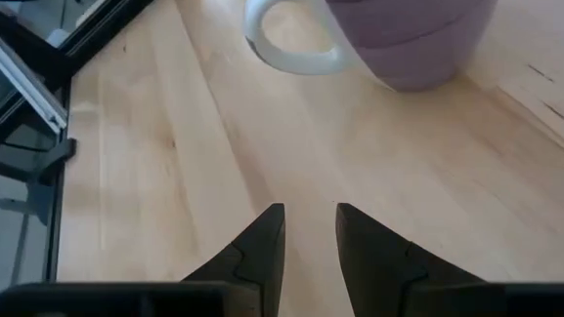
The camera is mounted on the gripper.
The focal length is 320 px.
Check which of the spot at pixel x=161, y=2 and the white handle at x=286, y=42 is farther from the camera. The spot at pixel x=161, y=2 is deeper.
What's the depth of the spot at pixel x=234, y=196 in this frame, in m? Around 0.208 metres.
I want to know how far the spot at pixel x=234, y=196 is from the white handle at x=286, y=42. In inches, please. Somewhere around 5.1 inches.
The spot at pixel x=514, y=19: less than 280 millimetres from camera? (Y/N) Y.
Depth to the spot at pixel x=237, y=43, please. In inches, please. Roughly 11.2 inches.
